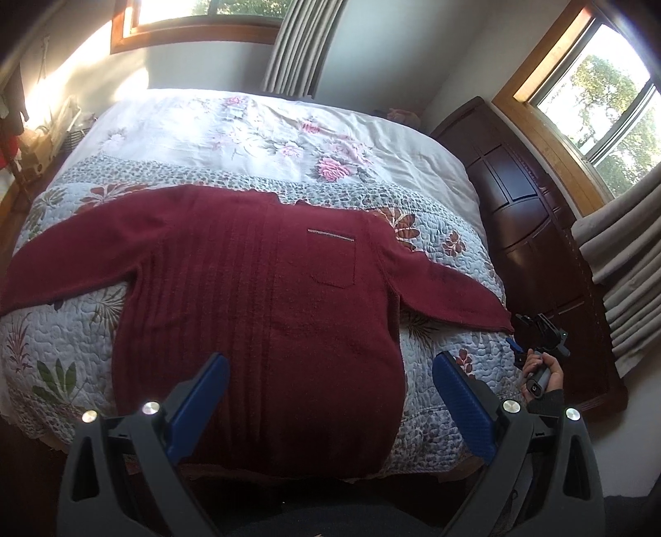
Range to the bed @ 446,330?
[A] 95 cm
[B] 54 cm
[C] 169 cm
B
Range to the spot at pixel 428,90?
[A] 156 cm
[B] 405 cm
[C] 97 cm
[D] 252 cm
A
Range to the spot at pixel 127,277?
[A] 61 cm
[B] 30 cm
B
Range to the spot at pixel 333,469?
[A] 56 cm
[B] 34 cm
[C] 20 cm
[D] 12 cm
B
Range to the spot at pixel 411,72?
[A] 33 cm
[B] 297 cm
[C] 143 cm
[D] 69 cm
C
Range to the spot at pixel 211,278?
[A] 21 cm
[B] 34 cm
B
So how far away from us is the spot at pixel 341,400 in this picture?
[A] 69 cm
[B] 34 cm
[C] 17 cm
B
